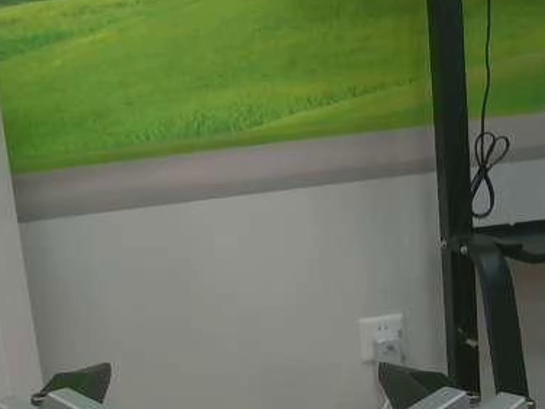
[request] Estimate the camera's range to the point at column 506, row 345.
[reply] 85.4 centimetres
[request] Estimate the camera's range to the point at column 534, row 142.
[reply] 112.6 centimetres
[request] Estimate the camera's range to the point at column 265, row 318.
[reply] 106.5 centimetres
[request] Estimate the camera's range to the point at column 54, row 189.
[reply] 98.5 centimetres
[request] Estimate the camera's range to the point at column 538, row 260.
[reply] 82.3 centimetres
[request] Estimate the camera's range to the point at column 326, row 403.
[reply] 109.5 centimetres
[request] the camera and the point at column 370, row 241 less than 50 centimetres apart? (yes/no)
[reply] no
